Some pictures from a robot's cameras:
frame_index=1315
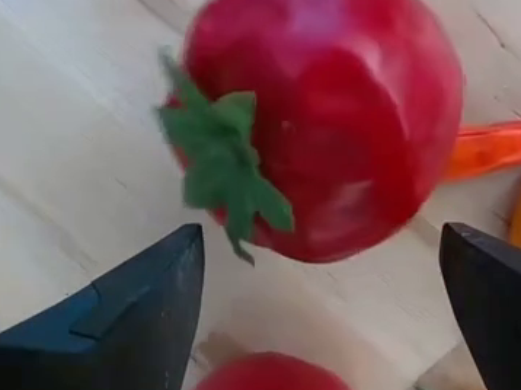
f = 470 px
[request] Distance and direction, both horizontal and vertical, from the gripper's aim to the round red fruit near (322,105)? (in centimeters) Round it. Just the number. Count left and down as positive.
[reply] 0, -4
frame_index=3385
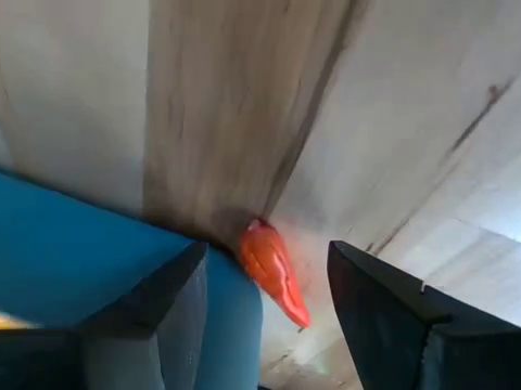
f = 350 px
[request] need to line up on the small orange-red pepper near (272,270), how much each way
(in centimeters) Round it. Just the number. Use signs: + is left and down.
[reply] 0, 1
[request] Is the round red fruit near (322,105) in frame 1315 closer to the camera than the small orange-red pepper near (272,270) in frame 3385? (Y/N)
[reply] Y
